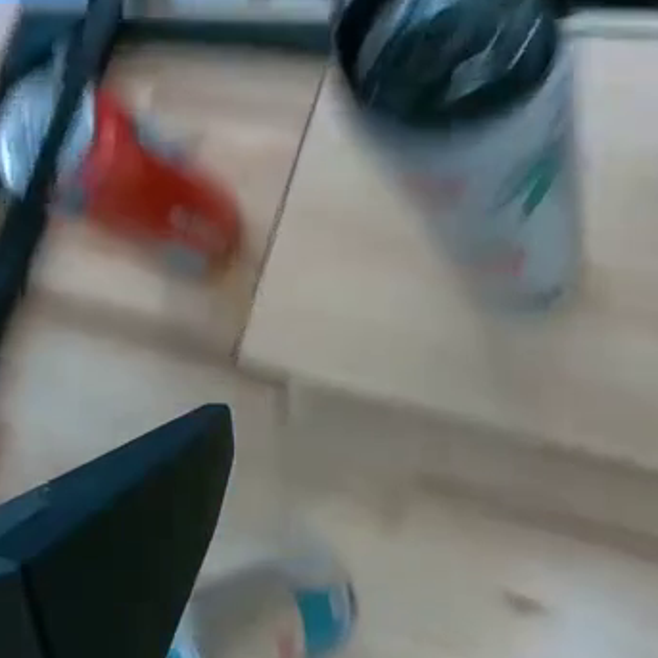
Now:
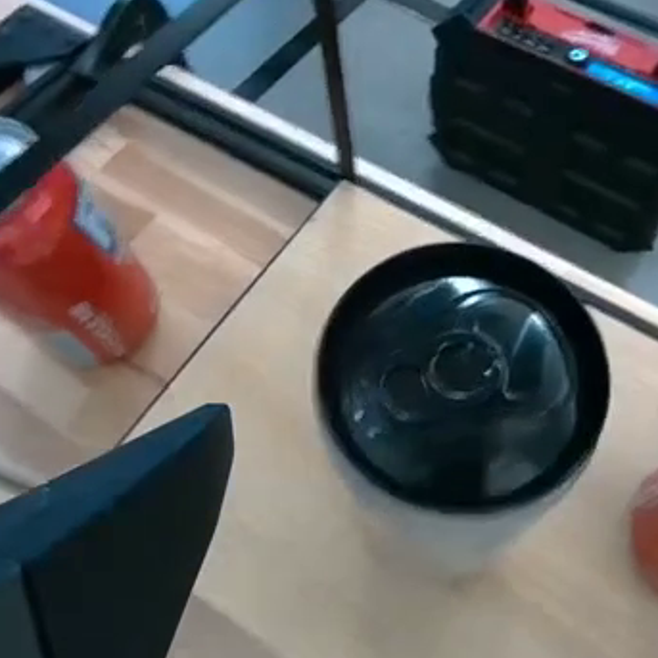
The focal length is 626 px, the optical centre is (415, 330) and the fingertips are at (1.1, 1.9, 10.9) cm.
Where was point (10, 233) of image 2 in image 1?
[97, 165]
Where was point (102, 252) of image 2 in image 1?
[174, 163]
